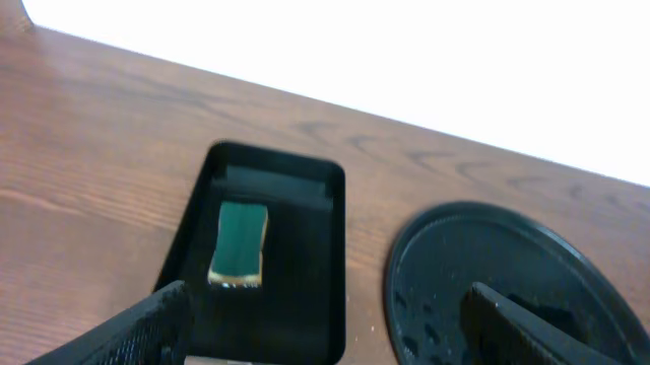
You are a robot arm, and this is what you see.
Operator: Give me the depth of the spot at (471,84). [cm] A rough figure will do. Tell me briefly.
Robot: It's 58 centimetres away.
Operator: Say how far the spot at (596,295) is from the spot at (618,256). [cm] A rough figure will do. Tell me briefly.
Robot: 13 centimetres or so.
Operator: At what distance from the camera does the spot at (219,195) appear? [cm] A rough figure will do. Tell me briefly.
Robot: Roughly 44 centimetres.
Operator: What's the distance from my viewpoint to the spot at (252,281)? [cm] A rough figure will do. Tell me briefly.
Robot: The spot at (252,281) sits about 37 centimetres away.
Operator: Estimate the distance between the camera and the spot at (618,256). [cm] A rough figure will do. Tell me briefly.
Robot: The spot at (618,256) sits about 55 centimetres away.
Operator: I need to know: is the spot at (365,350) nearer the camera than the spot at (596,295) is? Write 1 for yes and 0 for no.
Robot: 1
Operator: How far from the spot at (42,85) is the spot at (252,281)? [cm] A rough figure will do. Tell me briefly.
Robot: Close to 46 centimetres.
